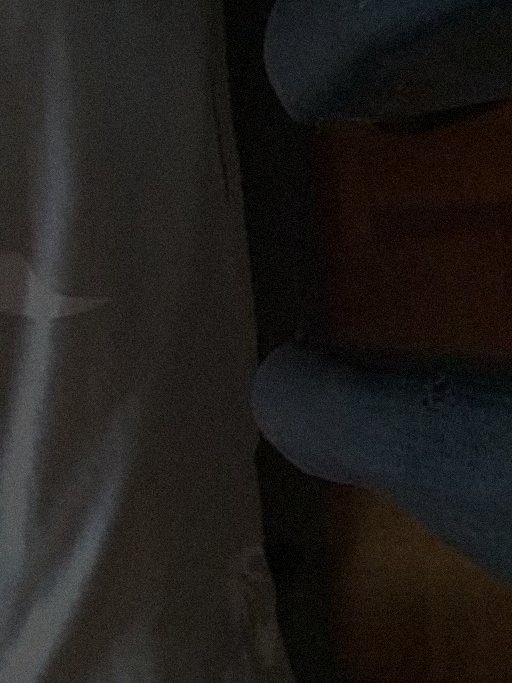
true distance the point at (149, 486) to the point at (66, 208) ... 10.6 centimeters.
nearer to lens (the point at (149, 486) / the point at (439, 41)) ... The point at (439, 41).
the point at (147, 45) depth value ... 30.9 centimeters.
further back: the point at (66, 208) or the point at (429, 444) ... The point at (66, 208).
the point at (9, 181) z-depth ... 26.6 centimeters.
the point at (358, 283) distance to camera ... 69.4 centimeters.
